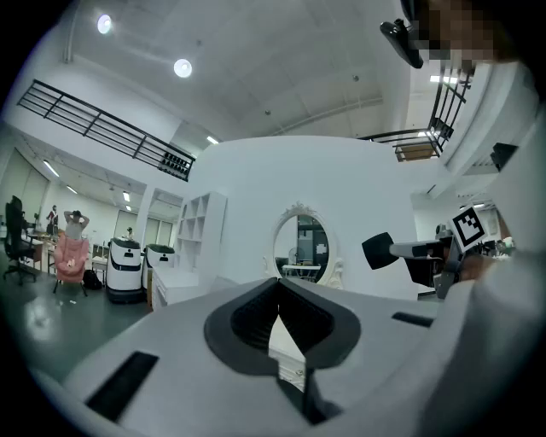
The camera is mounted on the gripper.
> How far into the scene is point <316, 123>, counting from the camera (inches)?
175.1 inches.
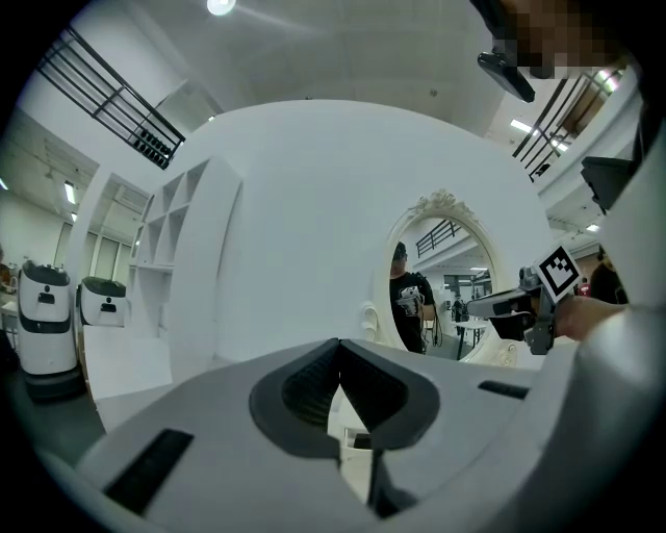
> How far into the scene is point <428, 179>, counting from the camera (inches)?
24.2 inches.
